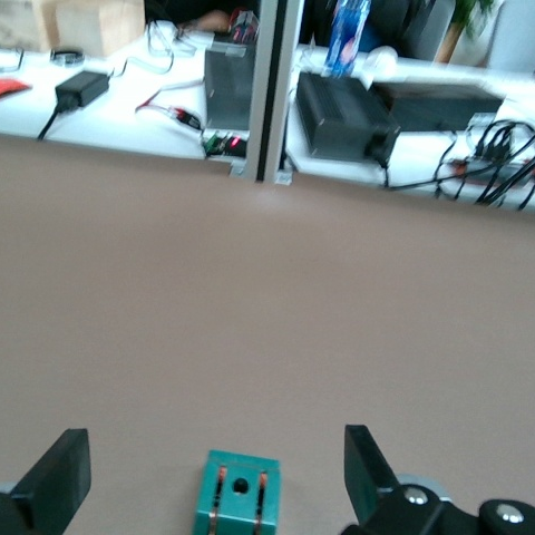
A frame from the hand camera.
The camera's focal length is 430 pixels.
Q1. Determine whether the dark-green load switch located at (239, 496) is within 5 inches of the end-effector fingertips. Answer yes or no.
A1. Yes

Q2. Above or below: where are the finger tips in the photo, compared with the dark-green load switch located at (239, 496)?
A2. Above

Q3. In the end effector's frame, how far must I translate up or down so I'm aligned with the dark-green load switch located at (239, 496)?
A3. 2.1 inches down

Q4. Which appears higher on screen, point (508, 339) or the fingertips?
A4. Point (508, 339)

